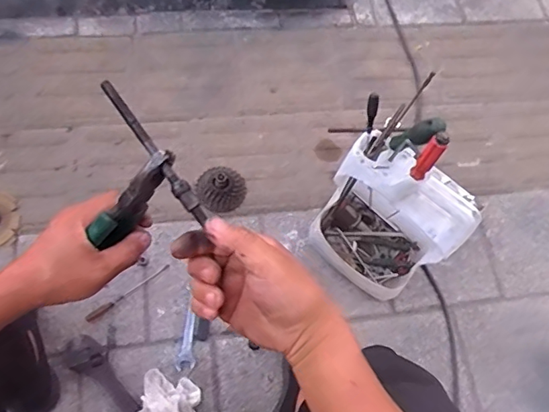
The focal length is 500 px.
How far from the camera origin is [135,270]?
1015 mm

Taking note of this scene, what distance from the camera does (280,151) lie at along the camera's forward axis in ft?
3.842

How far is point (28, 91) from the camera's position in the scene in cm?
113.4

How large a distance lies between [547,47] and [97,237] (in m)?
1.324

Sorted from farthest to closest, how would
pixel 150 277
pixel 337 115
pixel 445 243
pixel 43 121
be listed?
pixel 337 115
pixel 43 121
pixel 150 277
pixel 445 243

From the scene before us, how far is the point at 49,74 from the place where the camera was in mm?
1164

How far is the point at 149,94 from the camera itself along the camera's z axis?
3.847 ft

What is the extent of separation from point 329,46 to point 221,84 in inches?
11.65

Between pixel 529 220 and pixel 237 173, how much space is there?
69.1cm

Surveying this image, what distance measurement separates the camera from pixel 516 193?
1203 mm

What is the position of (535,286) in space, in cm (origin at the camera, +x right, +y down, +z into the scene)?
(57.5, 17.6, 110.9)

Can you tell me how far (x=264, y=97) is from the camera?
122.0 centimetres

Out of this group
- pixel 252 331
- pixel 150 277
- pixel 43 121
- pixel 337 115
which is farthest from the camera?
pixel 337 115

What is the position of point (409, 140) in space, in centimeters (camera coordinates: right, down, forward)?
(20.3, -9.8, 75.9)

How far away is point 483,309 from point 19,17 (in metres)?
1.254

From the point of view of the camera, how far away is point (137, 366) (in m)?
0.952

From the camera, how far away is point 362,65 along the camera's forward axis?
4.210 feet

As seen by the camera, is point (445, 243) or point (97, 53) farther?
point (97, 53)

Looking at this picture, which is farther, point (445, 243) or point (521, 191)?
point (521, 191)

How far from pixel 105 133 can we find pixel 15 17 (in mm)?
388

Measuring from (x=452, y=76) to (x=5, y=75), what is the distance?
3.551ft

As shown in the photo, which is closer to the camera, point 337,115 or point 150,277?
point 150,277

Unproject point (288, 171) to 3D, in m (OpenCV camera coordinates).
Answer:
(0.033, -0.079, 1.150)
